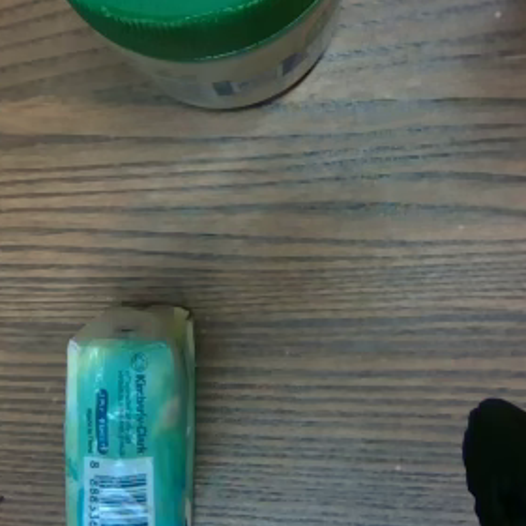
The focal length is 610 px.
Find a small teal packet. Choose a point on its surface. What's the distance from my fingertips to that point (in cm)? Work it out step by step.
Where the fingertips would meet: pixel (175, 429), depth ≈ 9.5 cm
Small teal packet: pixel (131, 416), depth ≈ 13.9 cm
Forward = object depth - fingertip depth = 13.9 - 9.5 = 4.4 cm
Right of the fingertips ≈ -1.0 cm
Down from the fingertips ≈ 1.3 cm
Total distance = sqrt(forward^2 + right^2 + down^2) = sqrt(4.4^2 + (-1.0)^2 + 1.3^2) = 4.7 cm
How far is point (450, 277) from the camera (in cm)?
17.6
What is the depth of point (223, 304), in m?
0.187
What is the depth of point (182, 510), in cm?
14.9
